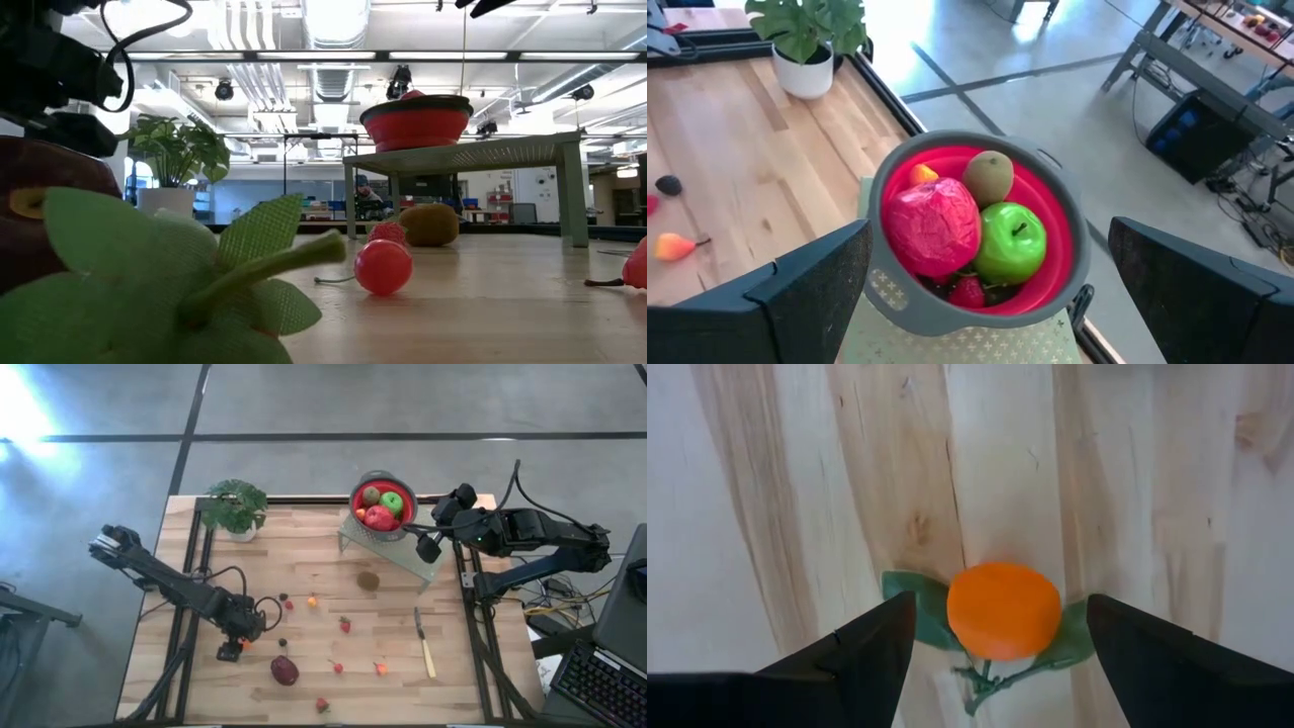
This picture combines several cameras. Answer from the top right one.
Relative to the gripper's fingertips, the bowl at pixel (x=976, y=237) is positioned 0 inches left, 3 inches down and 5 inches forward.
